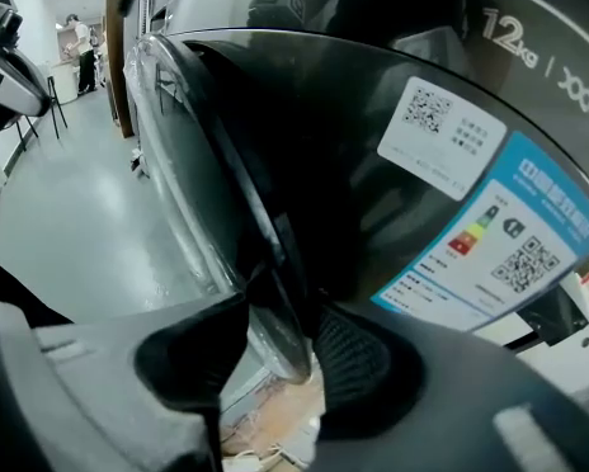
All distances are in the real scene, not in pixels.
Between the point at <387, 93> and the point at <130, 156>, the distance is 161 cm.
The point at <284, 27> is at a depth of 6 cm.
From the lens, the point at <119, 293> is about 58 cm away.
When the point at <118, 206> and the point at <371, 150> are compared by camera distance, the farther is the point at <118, 206>.
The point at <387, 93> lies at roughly 6 cm from the camera.
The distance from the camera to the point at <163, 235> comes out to 76 cm.
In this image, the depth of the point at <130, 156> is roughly 101 cm.
